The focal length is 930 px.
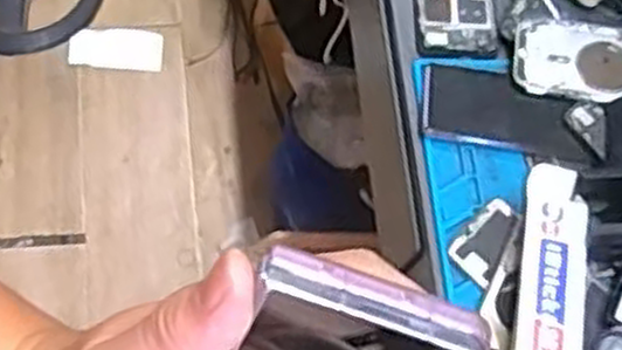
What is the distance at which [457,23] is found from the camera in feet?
2.828

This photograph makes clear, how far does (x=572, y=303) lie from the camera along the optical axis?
0.735 meters

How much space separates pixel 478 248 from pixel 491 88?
0.488 ft

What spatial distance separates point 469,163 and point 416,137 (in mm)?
49

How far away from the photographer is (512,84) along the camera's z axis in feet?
2.762

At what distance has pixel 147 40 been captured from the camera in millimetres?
1653

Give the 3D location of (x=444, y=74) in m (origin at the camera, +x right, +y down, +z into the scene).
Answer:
(0.117, -0.090, 0.843)

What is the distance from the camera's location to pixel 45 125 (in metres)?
1.574

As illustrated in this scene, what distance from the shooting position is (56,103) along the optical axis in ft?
5.209

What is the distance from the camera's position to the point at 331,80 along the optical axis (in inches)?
53.75

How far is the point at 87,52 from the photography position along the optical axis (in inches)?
63.62

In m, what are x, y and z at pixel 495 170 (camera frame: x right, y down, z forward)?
(0.154, -0.005, 0.813)

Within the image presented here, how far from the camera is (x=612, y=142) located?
0.815m

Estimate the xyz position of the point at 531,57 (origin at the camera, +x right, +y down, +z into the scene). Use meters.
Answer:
(0.193, -0.104, 0.847)
